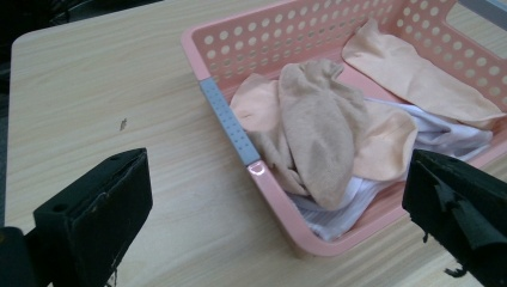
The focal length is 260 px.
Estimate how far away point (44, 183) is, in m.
0.24
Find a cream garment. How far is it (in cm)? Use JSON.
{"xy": [377, 53], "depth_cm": 32.2}
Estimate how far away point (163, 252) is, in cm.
20.8
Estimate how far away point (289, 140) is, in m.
0.21
